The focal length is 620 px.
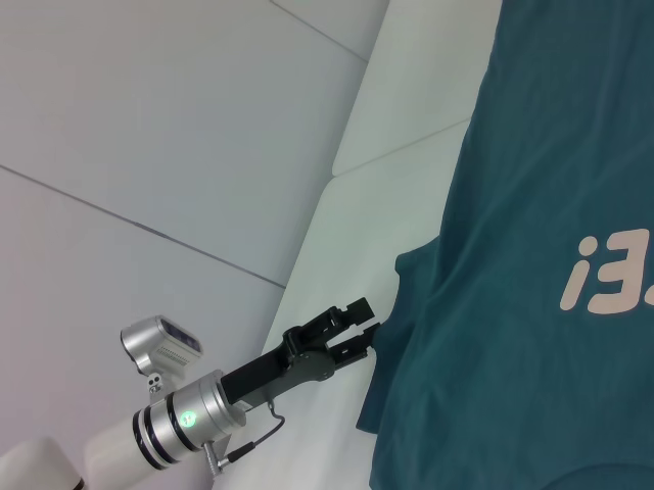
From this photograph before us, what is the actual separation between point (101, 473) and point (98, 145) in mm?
436

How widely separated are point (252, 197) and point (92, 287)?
0.24 metres

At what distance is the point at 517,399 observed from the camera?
405 mm

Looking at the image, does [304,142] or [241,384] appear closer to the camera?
[241,384]

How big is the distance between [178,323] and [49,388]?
175 millimetres

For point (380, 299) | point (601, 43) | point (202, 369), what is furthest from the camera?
point (202, 369)

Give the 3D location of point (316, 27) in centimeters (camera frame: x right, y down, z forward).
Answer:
(-2.4, -32.6, 91.6)

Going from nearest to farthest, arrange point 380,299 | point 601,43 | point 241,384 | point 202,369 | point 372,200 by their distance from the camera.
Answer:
1. point 601,43
2. point 241,384
3. point 380,299
4. point 372,200
5. point 202,369

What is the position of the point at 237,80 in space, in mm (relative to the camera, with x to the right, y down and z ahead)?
(-132, -234, 865)

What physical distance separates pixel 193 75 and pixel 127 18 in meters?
0.10

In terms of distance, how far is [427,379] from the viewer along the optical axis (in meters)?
0.49

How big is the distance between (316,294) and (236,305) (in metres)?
0.16

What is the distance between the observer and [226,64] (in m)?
0.86

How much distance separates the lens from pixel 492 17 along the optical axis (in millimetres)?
651

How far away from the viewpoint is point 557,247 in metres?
0.43

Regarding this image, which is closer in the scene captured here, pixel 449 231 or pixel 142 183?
pixel 449 231

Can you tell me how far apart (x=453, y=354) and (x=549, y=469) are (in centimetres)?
12.8

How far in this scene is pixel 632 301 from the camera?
0.36 metres

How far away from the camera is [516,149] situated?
0.52m

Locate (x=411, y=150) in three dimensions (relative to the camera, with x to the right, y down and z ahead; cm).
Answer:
(8.8, -10.9, 69.2)

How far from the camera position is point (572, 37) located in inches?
20.16

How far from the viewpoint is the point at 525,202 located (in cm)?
47.7

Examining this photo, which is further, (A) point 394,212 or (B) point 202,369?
(B) point 202,369
